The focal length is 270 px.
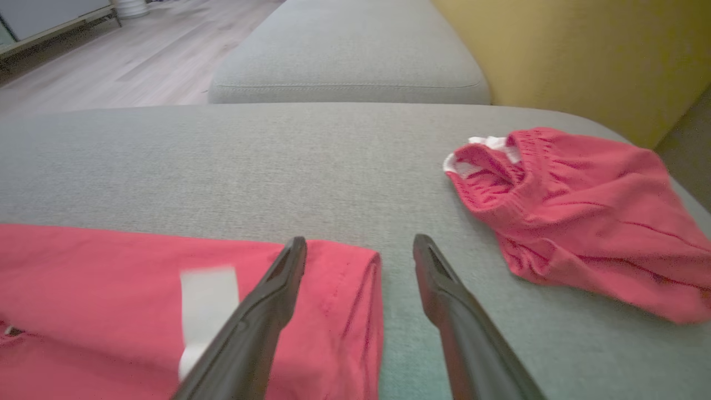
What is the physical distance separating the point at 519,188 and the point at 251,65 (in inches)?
20.73

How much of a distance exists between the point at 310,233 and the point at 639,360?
208 mm

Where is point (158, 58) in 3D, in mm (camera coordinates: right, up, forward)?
(-1183, 978, 1587)

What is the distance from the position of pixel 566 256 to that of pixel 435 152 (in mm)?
147

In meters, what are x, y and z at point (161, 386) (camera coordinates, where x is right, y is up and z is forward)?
(-0.093, -0.079, 0.127)

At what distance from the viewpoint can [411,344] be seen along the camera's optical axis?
0.488 ft

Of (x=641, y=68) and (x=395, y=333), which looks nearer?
(x=395, y=333)

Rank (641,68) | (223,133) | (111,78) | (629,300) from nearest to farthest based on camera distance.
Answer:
1. (629,300)
2. (223,133)
3. (641,68)
4. (111,78)

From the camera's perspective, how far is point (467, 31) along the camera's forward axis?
699mm

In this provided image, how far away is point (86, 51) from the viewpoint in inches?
69.49

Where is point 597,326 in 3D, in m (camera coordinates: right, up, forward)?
(0.142, -0.062, 0.155)

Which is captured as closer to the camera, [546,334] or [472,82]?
[546,334]

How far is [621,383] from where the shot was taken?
0.137 m

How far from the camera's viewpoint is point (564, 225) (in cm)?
16.3

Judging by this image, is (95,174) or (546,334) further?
(95,174)

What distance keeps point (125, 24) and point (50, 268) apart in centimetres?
326.8

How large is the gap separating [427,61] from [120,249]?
536mm

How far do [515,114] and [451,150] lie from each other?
14.9 cm

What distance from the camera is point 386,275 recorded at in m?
0.173

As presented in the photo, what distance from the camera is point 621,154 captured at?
205 mm

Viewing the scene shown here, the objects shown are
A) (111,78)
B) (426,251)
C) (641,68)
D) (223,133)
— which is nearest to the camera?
(426,251)

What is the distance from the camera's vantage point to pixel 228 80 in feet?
1.642

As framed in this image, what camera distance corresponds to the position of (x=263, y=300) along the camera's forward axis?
0.077m
